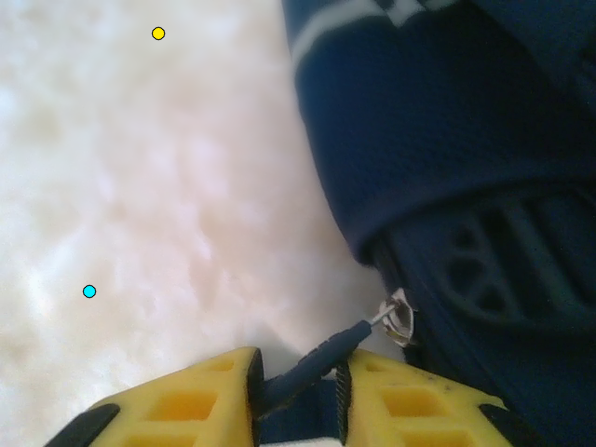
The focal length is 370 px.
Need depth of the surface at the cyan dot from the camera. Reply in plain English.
The surface at the cyan dot sits about 185 mm away.
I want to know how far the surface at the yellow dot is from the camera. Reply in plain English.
236 mm from the camera.
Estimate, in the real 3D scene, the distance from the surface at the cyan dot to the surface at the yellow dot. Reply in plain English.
About 167 mm.
